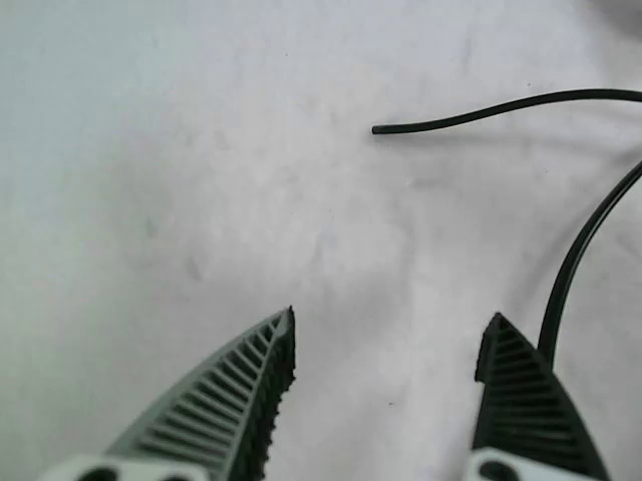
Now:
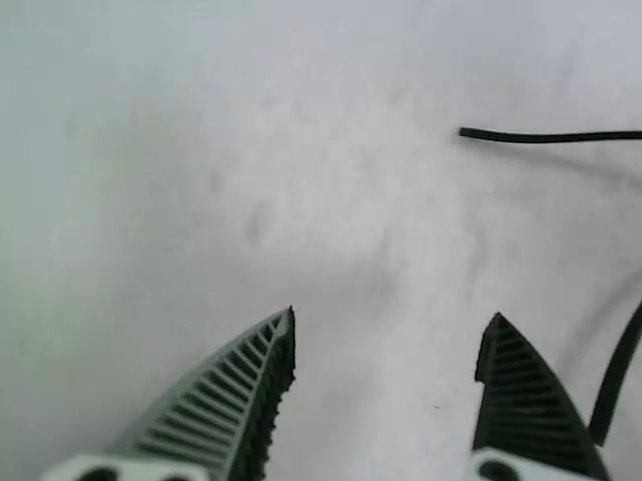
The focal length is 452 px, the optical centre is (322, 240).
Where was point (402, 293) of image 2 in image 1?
[345, 296]
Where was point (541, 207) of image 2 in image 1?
[461, 188]
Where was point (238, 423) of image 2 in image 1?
on the gripper
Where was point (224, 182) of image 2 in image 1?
[162, 223]
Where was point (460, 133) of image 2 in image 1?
[374, 132]
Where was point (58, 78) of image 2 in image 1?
out of view
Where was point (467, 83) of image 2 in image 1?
[373, 83]
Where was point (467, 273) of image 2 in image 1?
[403, 264]
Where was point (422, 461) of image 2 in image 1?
[389, 456]
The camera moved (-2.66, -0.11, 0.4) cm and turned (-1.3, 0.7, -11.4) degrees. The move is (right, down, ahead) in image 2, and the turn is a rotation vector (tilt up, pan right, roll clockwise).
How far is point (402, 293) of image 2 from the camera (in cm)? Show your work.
Same point in image 1: (345, 296)
Lens distortion: small
Without the rotation = (345, 296) rotated by (1.3, -0.7, 11.4) degrees = (329, 289)
Shift in x = 329 - 402 = -73 px
Pixels from centre = 329 - 322 = 7 px
Depth = (focal length * move right - pixels from centre * move ahead) / shift = (452 * (-2.66) - 7 * 0.4) / (-73) = (-1202.32 - 2.8) / (-73) = -1205.12 / (-73) = 16.5 cm
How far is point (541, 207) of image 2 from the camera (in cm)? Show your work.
Same point in image 1: (461, 188)
Lens distortion: small
Without the rotation = (461, 188) rotated by (1.3, -0.7, 11.4) degrees = (464, 206)
Shift in x = 464 - 541 = -77 px
Pixels from centre = 464 - 322 = 142 px
Depth = (focal length * move right - pixels from centre * move ahead) / shift = (452 * (-2.66) - 142 * 0.4) / (-77) = (-1202.32 - 56.8) / (-77) = -1259.12 / (-77) = 16.4 cm
